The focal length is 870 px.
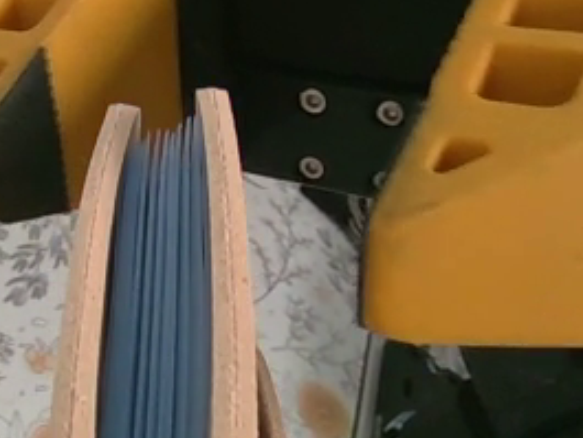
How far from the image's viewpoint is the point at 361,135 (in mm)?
175

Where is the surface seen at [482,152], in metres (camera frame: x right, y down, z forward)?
(0.020, -0.007, 0.097)

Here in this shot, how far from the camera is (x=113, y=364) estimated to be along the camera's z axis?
75 millimetres

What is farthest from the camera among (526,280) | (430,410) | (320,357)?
(320,357)

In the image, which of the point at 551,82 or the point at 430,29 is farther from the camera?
the point at 430,29

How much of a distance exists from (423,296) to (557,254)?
1.6cm

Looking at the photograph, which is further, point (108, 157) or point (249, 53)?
point (249, 53)

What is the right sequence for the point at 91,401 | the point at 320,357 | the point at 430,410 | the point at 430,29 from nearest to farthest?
the point at 91,401 < the point at 430,29 < the point at 430,410 < the point at 320,357

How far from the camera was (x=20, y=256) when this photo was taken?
1.484 feet

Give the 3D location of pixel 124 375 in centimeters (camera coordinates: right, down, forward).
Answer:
(-1.5, 1.4, 7.4)

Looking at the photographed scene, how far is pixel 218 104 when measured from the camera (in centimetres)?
9.7

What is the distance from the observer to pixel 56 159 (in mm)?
124

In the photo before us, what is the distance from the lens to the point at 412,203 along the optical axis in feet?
0.30

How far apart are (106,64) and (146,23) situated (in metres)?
0.01

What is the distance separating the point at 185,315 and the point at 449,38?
0.10m

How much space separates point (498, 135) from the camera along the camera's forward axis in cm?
9.7

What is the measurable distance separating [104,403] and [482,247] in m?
0.04

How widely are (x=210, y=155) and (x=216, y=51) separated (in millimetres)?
87

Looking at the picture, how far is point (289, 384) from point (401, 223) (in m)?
0.44

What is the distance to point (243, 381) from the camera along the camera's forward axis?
7.4 centimetres

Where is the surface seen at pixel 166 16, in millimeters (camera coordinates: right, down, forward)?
(-22, -36, 150)

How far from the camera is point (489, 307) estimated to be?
0.329 ft
